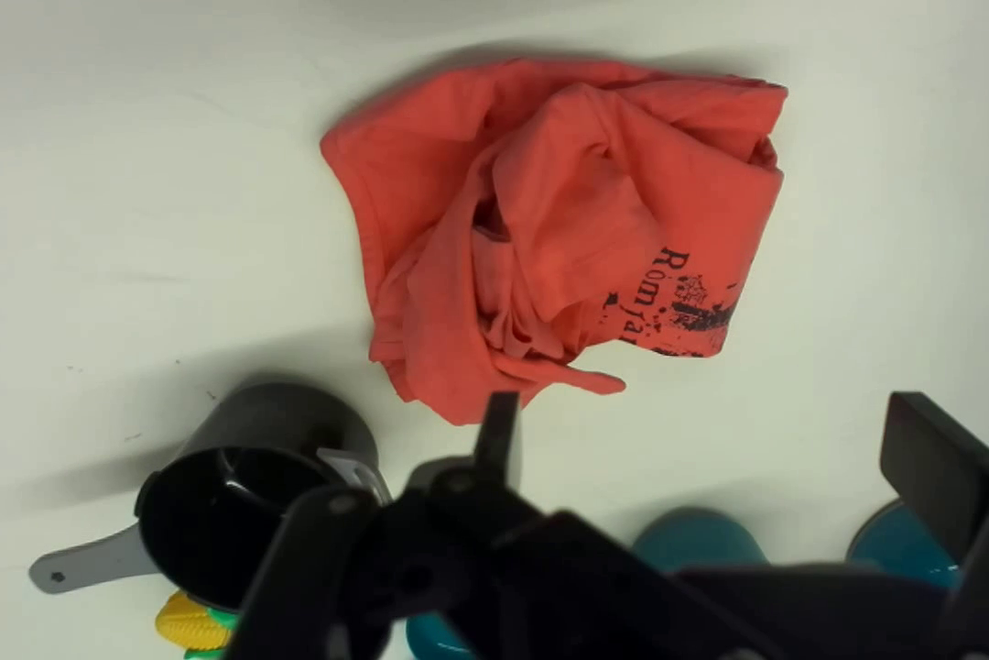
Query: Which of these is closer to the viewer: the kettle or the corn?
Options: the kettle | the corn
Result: the corn
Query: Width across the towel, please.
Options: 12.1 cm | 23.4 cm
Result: 23.4 cm
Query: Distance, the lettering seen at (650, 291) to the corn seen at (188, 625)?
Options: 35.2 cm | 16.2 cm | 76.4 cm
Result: 35.2 cm
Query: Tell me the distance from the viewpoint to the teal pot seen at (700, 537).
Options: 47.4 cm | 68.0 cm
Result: 47.4 cm
